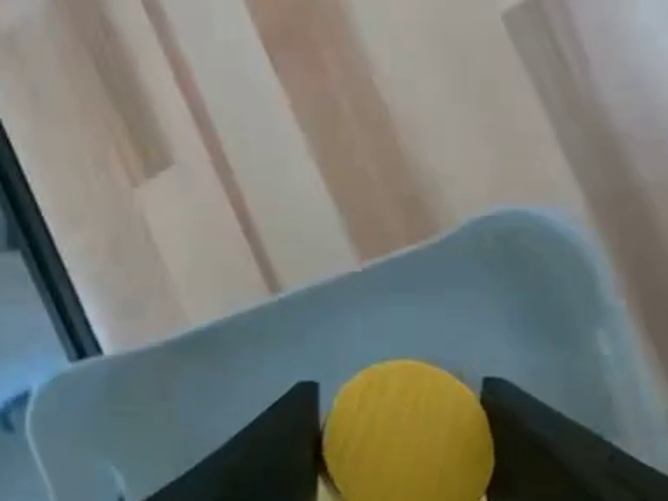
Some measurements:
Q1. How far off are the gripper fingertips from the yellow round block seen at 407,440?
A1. 0.8in

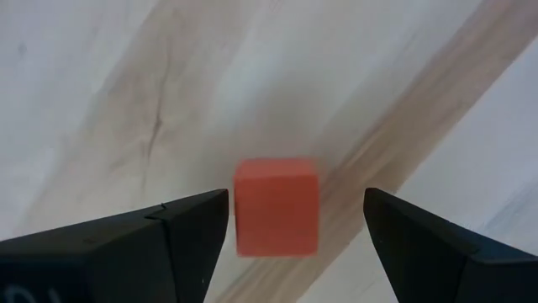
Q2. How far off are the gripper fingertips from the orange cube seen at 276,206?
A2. 0.6in

